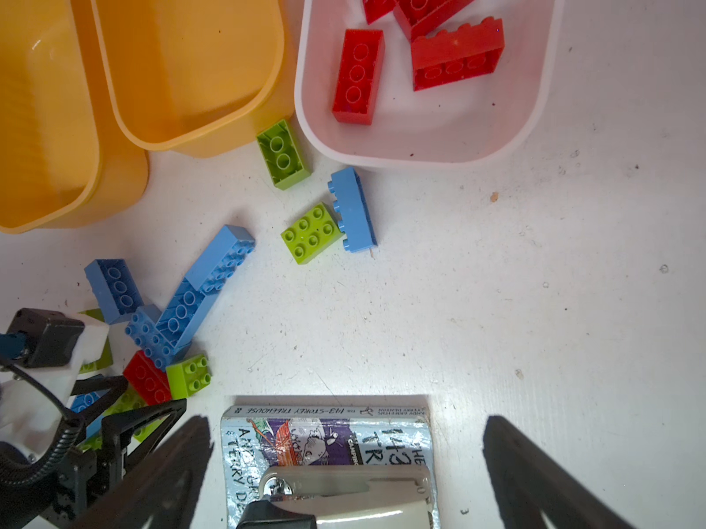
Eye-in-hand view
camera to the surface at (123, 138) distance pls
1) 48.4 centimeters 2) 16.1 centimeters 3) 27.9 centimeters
3
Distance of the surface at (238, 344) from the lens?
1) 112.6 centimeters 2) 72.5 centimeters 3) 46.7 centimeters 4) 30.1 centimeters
4
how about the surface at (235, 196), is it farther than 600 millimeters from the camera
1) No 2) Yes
1
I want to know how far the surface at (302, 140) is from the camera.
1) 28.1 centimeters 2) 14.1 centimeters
1
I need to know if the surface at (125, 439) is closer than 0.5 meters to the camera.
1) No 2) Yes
2
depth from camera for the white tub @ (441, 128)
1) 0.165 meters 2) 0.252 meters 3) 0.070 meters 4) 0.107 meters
2
